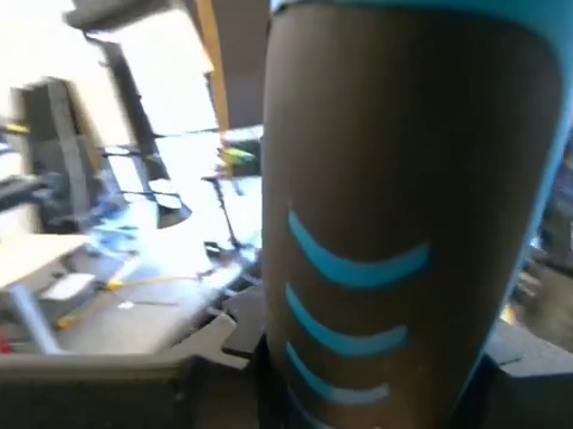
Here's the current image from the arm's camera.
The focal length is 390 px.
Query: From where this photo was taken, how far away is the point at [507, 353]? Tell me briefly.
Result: Roughly 0.06 metres from the viewpoint.
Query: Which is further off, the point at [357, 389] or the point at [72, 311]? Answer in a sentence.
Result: The point at [72, 311] is more distant.
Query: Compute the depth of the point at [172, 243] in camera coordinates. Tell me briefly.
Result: 3.18 metres from the camera.
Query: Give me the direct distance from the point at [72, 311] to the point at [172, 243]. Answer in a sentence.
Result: The distance is about 0.86 metres.
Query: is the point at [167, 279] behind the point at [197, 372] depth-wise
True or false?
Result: true
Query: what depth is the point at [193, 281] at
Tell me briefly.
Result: 2.75 metres, roughly.
